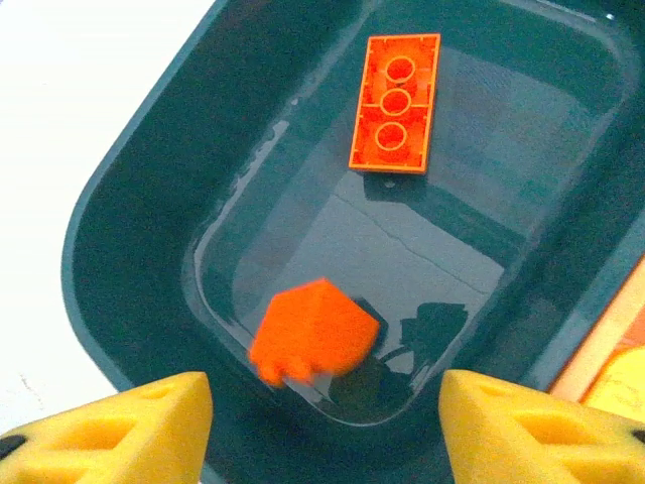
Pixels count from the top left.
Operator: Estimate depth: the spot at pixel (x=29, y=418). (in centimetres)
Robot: Roughly 21.7 centimetres from the viewpoint.
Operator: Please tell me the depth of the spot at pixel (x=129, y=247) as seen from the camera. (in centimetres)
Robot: 17.1 centimetres or so.
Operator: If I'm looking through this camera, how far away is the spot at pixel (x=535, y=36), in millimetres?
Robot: 181 millimetres from the camera.
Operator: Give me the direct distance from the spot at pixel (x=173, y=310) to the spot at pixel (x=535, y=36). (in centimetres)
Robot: Straight line: 21.1 centimetres.
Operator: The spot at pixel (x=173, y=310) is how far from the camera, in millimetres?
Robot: That's 186 millimetres.
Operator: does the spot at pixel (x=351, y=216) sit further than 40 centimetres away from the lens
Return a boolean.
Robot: false
